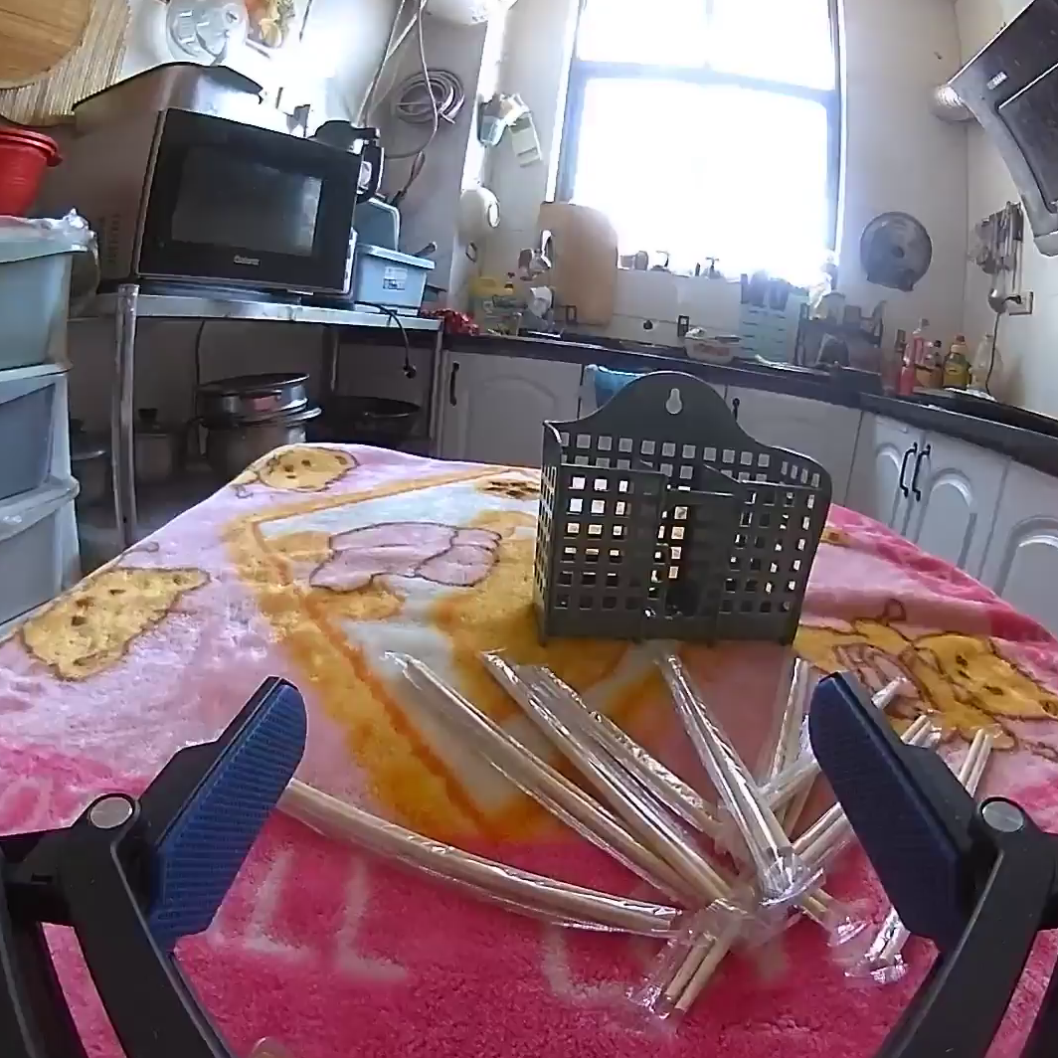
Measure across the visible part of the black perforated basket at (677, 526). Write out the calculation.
Actual size ≈ 17.4 cm
Opposite edges: (680, 638), (686, 374)
Size in pixels = √((686 − 680)² + (638 − 374)²) = 264 px
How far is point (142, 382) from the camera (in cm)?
106.3
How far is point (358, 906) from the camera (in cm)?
16.2
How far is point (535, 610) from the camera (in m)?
0.393
